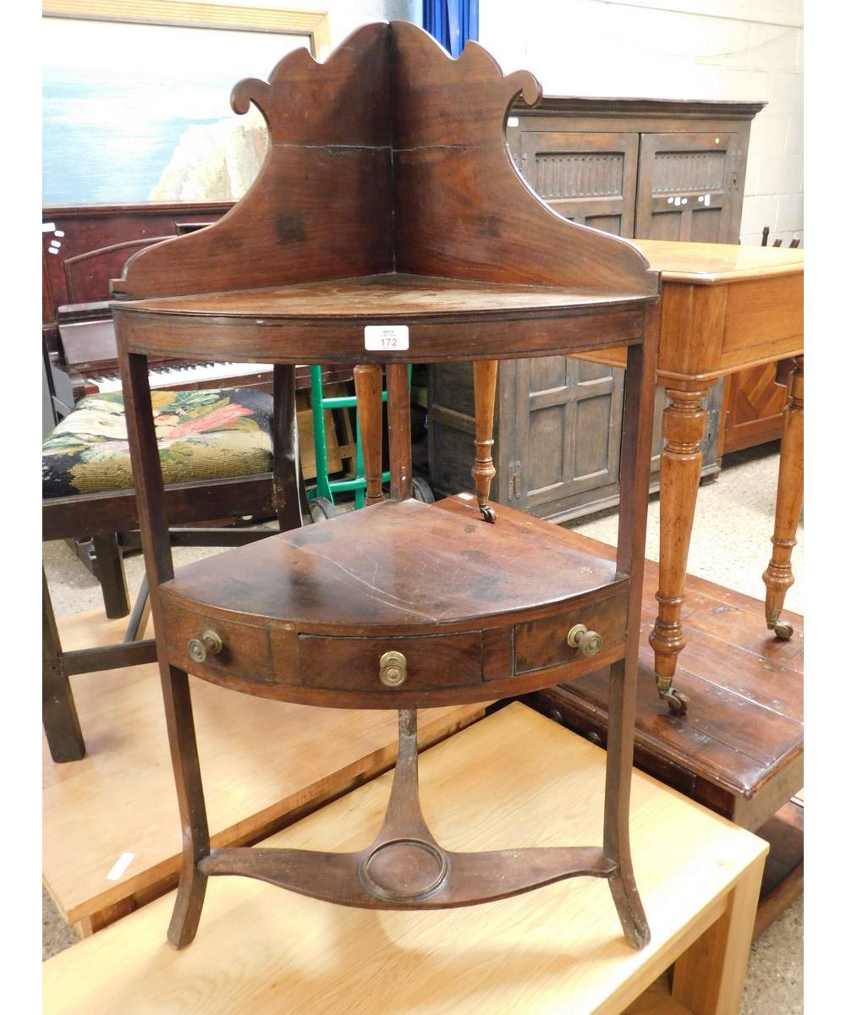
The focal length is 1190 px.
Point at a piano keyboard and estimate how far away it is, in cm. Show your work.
Location: (178, 375)
Opposite edges: (85, 385), (272, 366)
Span in the image = √((272 - 85)² + (385 - 366)²) = 188 px
Real span ≈ 45.7 cm
Depth = focal length × real span / span in the image = 1190 × 45.7 / 188 = 289.3 cm
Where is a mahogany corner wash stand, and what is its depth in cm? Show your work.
Location: (397, 569)
Opposite edges: (376, 30), (411, 903)
Span in the image = √((411 - 376)² + (903 - 30)²) = 874 px
Real span ≈ 105.7 cm
Depth = focal length × real span / span in the image = 1190 × 105.7 / 874 = 143.9 cm
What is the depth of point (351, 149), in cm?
151.9
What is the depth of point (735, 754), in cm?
175.8
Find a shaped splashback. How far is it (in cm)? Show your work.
Location: (385, 183)
Opposite edges: (129, 260), (624, 240)
Span in the image = √((624 - 129)² + (260 - 240)²) = 495 px
Real span ≈ 61.1 cm
Depth = focal length × real span / span in the image = 1190 × 61.1 / 495 = 146.9 cm
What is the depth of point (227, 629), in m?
1.377
